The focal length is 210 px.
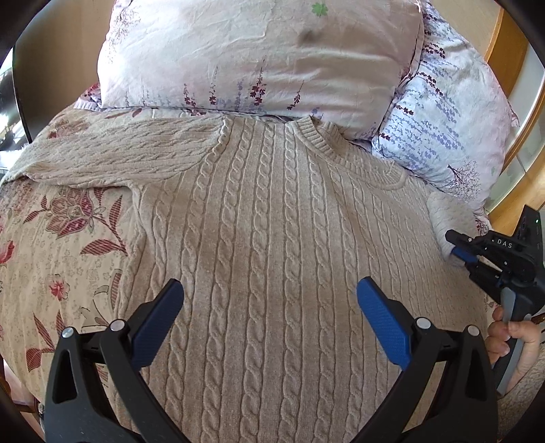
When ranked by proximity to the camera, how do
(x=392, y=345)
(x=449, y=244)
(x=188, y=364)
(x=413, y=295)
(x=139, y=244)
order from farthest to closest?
(x=449, y=244)
(x=413, y=295)
(x=139, y=244)
(x=188, y=364)
(x=392, y=345)

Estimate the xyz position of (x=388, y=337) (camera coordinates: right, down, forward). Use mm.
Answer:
(49, 48, 69)

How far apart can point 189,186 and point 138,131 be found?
0.441 ft

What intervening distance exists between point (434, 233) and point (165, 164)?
0.375 m

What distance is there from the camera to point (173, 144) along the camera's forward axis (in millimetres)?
222

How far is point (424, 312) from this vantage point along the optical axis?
16.6cm

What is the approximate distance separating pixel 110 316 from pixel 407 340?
0.184m

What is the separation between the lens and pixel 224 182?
0.664 ft

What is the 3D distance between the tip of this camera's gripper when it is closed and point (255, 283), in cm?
2.8

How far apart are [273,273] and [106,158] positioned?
0.235 meters

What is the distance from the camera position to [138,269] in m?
0.135

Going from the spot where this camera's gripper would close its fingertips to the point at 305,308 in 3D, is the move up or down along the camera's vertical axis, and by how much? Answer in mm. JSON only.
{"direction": "down", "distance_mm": 30}

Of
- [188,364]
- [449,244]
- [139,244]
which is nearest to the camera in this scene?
[188,364]

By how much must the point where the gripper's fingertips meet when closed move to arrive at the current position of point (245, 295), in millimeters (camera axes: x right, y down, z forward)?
(-19, 17, 14)

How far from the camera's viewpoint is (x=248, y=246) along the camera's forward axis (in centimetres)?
16.9

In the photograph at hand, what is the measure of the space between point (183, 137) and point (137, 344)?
238 mm

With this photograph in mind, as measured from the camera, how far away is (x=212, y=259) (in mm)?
153

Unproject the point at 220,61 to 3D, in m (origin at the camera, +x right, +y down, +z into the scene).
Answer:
(-0.066, -0.208, 0.207)

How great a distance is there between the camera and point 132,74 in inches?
8.05

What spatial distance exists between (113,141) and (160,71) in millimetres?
117

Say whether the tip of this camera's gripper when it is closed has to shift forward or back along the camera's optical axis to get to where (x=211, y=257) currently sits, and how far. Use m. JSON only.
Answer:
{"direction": "forward", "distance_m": 0.023}

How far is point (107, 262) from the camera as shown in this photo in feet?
0.446

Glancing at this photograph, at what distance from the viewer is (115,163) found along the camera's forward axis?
18.9 cm

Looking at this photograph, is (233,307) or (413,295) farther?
(413,295)

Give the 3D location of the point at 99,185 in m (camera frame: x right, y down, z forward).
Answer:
(-0.180, -0.040, 0.162)

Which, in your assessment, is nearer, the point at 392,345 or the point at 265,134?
the point at 392,345

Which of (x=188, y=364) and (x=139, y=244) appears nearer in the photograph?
(x=188, y=364)
